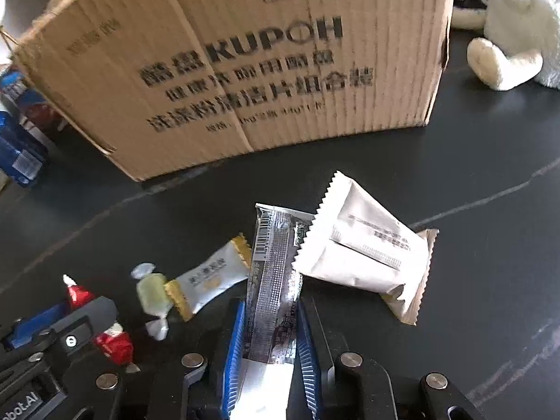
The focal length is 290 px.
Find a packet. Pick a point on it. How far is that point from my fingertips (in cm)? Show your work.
Where the fingertips would meet: at (273, 307), depth ≈ 12.9 cm
Packet: at (228, 265), depth ≈ 16.0 cm
Forward = object depth − fingertip depth = 16.0 − 12.9 = 3.1 cm
Right of the fingertips ≈ -2.5 cm
Down from the fingertips ≈ -1.5 cm
Straight-line distance = √(forward² + right² + down²) = √(3.1² + (-2.5)² + (-1.5)²) = 4.3 cm
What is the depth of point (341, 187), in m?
0.120
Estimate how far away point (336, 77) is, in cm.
13.6
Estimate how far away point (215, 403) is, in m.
0.064
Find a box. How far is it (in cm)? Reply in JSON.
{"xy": [233, 33], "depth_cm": 10.8}
